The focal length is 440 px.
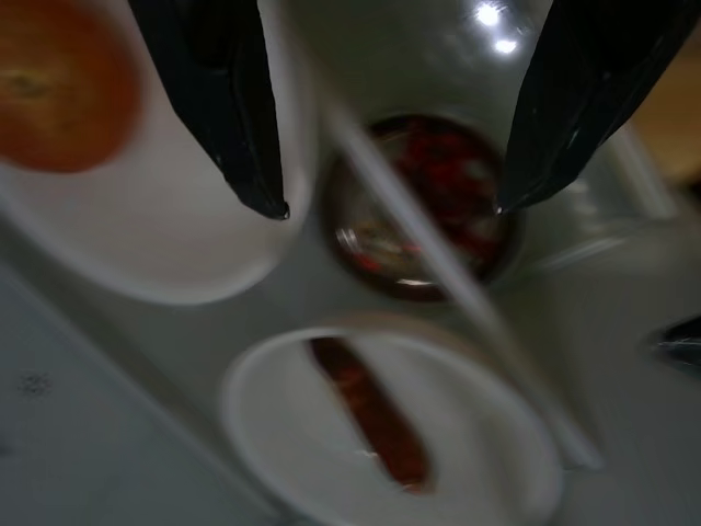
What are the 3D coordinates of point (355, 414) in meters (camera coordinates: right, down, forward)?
(0.002, 0.074, 0.222)

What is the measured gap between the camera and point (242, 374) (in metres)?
0.199

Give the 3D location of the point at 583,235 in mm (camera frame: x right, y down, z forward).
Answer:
(223, -34, 414)

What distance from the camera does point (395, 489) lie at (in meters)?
0.257

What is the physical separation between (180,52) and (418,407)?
8.20 inches

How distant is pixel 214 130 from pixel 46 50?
0.123 m

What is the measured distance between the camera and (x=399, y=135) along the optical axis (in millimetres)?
363

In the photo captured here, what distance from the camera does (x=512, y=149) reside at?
9.7 centimetres

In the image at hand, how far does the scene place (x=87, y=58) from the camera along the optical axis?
0.155 metres

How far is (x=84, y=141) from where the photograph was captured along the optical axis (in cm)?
16.7

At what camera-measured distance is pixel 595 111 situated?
0.232 ft

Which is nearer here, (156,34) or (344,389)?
(156,34)

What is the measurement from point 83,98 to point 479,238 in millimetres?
325

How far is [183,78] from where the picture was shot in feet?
0.210

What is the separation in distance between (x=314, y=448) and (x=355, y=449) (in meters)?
0.024

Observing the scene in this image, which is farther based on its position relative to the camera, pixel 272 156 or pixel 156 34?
pixel 272 156

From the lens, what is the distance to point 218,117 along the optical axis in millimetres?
69

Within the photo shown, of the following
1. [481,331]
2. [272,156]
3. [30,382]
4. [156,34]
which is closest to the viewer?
[156,34]

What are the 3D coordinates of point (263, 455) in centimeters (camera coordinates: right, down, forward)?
(-4.9, 10.2, 23.9)

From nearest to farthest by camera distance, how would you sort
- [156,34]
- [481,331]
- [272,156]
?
[156,34], [272,156], [481,331]

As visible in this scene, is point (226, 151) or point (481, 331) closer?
point (226, 151)

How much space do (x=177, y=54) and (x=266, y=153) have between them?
27 millimetres
